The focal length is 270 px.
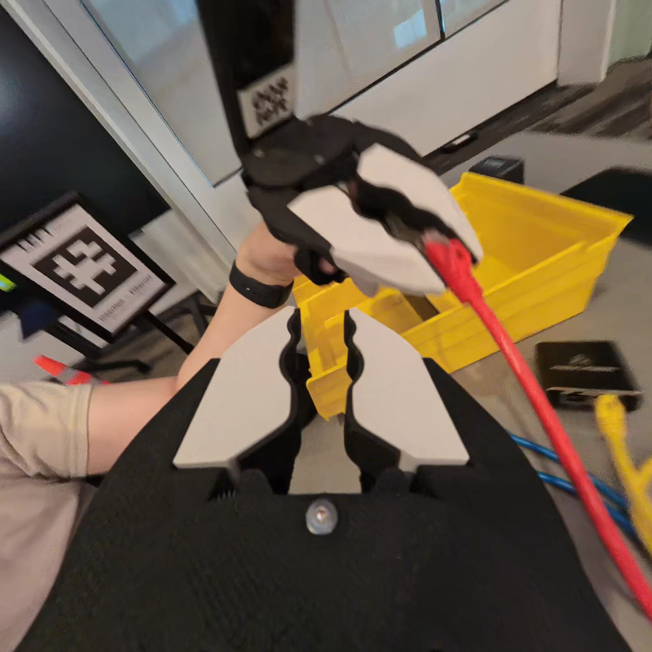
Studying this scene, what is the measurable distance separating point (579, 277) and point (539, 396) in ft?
0.661

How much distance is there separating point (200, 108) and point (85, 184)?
159.9cm

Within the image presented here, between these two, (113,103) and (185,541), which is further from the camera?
(113,103)

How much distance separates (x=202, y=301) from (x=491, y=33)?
134.20 inches

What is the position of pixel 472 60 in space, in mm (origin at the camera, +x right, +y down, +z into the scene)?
(1230, -2219, 2290)

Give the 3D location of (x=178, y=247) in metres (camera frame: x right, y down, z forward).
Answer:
(-1.327, -0.708, 2.454)

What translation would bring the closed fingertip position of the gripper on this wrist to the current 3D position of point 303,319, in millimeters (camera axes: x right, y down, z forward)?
(-32, -3, 255)

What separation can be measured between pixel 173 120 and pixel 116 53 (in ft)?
1.463

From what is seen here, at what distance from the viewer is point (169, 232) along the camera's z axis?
2371 millimetres

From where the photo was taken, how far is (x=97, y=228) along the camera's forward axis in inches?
27.65

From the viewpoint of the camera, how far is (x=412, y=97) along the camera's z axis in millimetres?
2360

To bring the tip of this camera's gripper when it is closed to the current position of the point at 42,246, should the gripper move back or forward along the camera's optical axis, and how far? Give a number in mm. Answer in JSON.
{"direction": "forward", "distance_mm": 492}

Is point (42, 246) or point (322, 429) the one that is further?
point (42, 246)

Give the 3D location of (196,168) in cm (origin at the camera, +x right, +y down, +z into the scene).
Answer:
(-111.9, -135.6, 236.2)

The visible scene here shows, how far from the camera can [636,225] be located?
312mm

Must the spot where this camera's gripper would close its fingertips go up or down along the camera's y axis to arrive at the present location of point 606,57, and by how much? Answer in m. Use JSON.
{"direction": "up", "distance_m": 2.048}

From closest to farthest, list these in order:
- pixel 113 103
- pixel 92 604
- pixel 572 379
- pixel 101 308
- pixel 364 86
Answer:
pixel 92 604 → pixel 572 379 → pixel 101 308 → pixel 113 103 → pixel 364 86

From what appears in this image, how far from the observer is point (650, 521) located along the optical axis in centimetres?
15.8

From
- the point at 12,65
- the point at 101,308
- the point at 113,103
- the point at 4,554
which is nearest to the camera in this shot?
the point at 4,554

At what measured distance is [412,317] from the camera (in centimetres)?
37.2

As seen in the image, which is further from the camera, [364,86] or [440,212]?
[364,86]

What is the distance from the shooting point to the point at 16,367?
248.2 centimetres

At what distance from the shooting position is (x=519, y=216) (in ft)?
0.989

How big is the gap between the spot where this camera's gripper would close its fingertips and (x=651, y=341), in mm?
293

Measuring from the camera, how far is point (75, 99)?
0.955 m

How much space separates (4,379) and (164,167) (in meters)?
2.387
